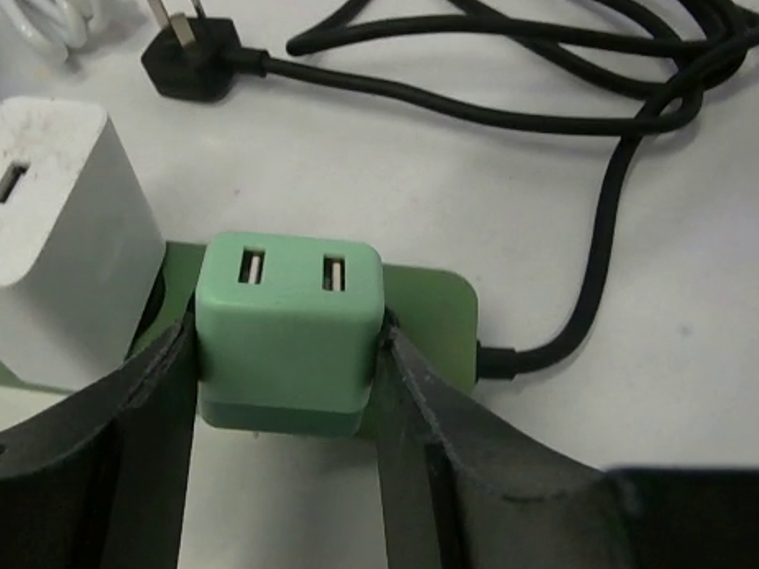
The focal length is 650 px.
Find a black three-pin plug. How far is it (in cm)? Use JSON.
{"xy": [196, 56], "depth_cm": 26.1}
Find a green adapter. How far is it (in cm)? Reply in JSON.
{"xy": [288, 306], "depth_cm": 13.0}
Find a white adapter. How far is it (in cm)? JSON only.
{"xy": [35, 245], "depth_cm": 13.4}
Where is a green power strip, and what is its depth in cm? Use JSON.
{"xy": [434, 303], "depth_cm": 18.8}
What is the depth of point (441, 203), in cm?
24.2
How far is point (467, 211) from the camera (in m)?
0.24
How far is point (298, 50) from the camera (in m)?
0.26
